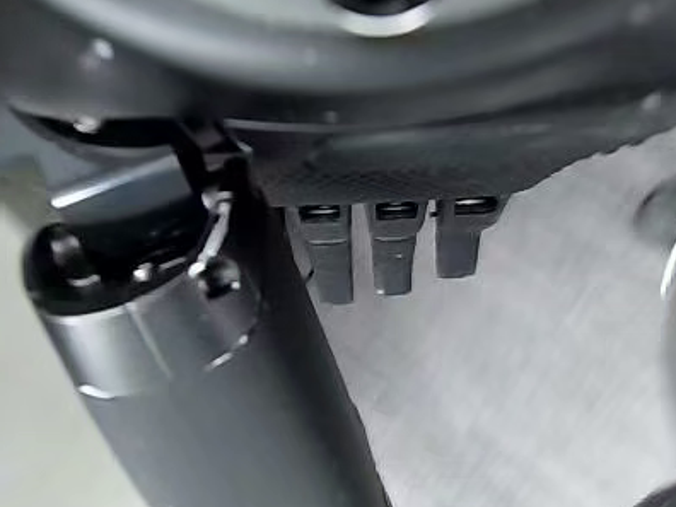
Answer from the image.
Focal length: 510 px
Say the depth of the surface at [429, 420]. Give it in inches. Round it. Reply in plain English. Maybe 25 in.
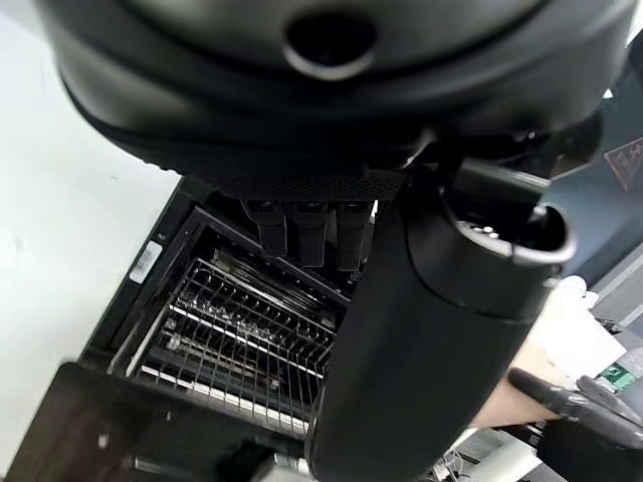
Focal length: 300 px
Say the depth of the surface at [324, 398]. Give it in inches. Round it. Reply in plain English. Maybe 4 in.
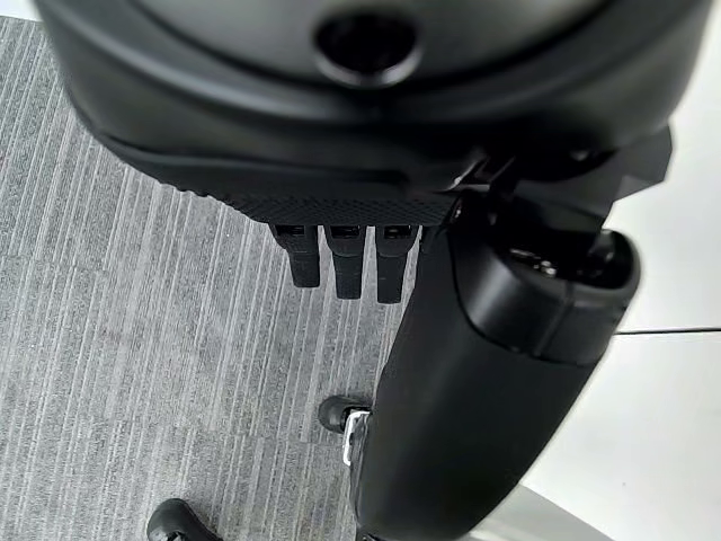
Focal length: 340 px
Say the depth of the surface at [316, 500]. Give it in inches. Round it. Reply in plain English. Maybe 22 in.
